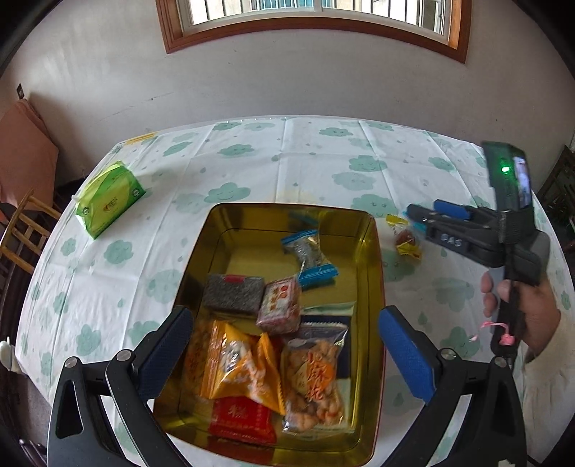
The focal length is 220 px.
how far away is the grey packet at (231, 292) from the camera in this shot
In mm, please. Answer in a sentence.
The grey packet at (231, 292) sits 197 mm from the camera.
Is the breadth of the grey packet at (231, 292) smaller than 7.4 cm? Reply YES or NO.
YES
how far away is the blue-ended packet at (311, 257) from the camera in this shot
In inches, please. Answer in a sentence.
The z-distance from the camera to the blue-ended packet at (311, 257) is 8.7 in.
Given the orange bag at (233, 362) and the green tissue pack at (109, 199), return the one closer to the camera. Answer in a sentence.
Of the orange bag at (233, 362) and the green tissue pack at (109, 199), the one in front from the camera's view is the orange bag.
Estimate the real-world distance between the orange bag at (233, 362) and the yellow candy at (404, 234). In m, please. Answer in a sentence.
The distance separating the orange bag at (233, 362) and the yellow candy at (404, 234) is roughly 0.219 m.
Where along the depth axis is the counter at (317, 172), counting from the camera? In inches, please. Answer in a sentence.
The counter at (317, 172) sits 12.9 in from the camera.
